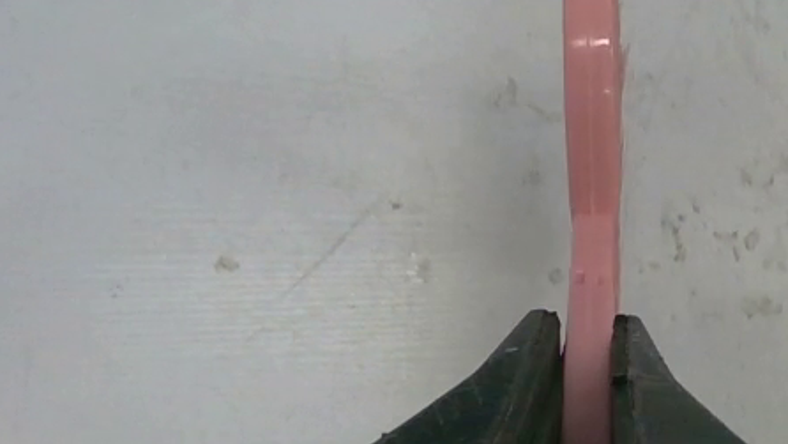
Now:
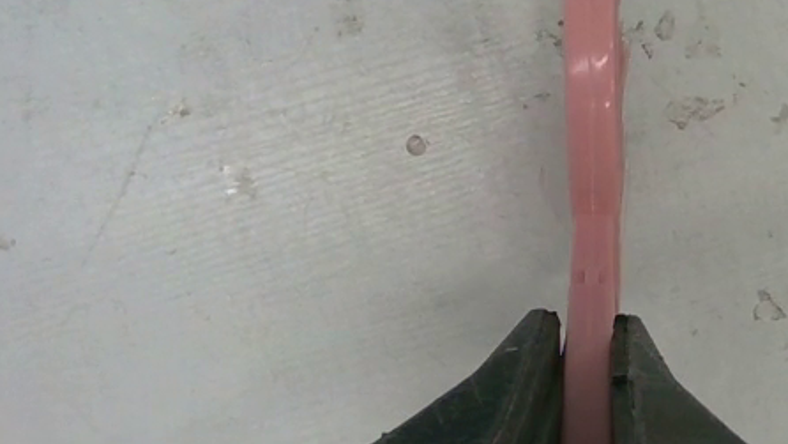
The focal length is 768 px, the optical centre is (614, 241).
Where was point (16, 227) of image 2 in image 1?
[243, 255]
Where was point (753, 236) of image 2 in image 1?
[785, 413]
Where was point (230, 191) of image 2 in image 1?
[410, 273]
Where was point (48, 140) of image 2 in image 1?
[291, 198]
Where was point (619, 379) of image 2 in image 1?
on the gripper
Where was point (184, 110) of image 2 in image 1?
[397, 205]
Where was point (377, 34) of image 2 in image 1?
[550, 190]
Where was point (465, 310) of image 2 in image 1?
hidden
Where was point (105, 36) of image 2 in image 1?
[359, 137]
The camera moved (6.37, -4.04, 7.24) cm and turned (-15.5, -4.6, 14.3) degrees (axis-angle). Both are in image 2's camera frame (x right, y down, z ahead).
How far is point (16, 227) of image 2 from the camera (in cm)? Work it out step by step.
Same point in image 1: (243, 255)
Lens distortion: too large to triangulate
Estimated depth ≈ 24.6 cm
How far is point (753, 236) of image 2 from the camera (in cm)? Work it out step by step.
Same point in image 1: (785, 413)
Lens distortion: small
Corrected for the turn = (785, 413) rotated by (15.5, 4.6, -14.3) degrees = (859, 150)
Parallax in x = 859 - 753 = 106 px
Pixels from centre = 859 - 614 = 245 px
Depth = (focal length × move right - pixels from centre × move ahead) / parallax = (768 × 6.37 - 245 × 7.24) / 106 = (4892.16 - 1773.8) / 106 = 3118.36 / 106 = 29.4 cm
